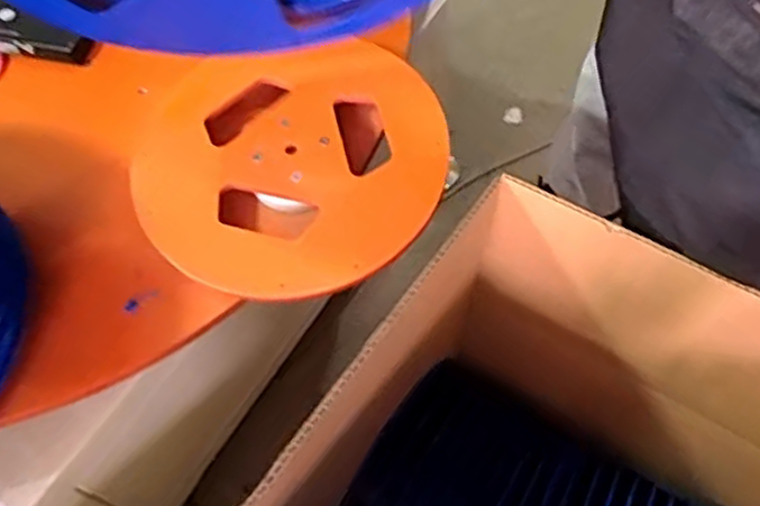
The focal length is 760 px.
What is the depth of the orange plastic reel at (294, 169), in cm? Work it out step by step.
Edges: (129, 169), (449, 169)
Real size ≈ 28.4 cm
Size in the image = 449 - 129 = 320 px
Depth = focal length × real size / size in the image = 760 × 28.4 / 320 = 67.5 cm
